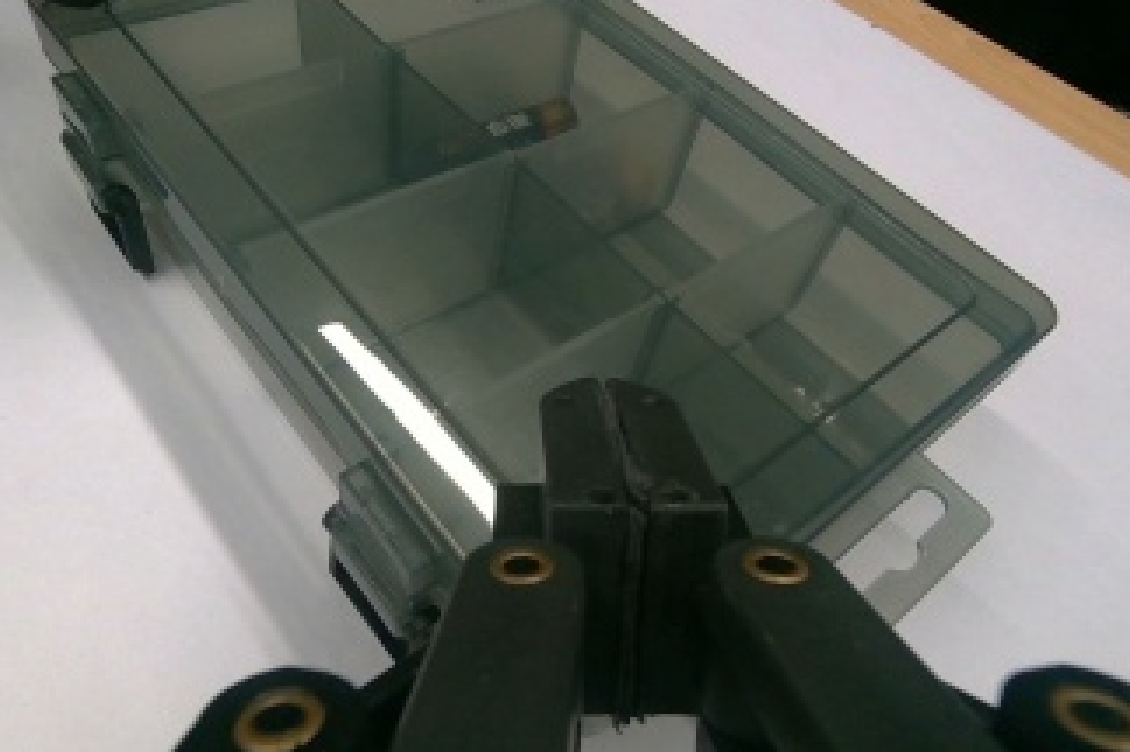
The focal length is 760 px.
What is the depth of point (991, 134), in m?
0.284
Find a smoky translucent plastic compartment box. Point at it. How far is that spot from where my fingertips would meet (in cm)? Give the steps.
Where the fingertips would meet: at (594, 443), depth ≈ 11.2 cm
Smoky translucent plastic compartment box: at (488, 204), depth ≈ 17.0 cm
Forward = object depth - fingertip depth = 17.0 - 11.2 = 5.8 cm
Right of the fingertips ≈ -1.9 cm
Down from the fingertips ≈ -5.0 cm
Straight-line distance = √(forward² + right² + down²) = √(5.8² + (-1.9)² + (-5.0)²) = 7.9 cm
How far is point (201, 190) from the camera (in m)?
0.141
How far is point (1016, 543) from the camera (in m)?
0.177
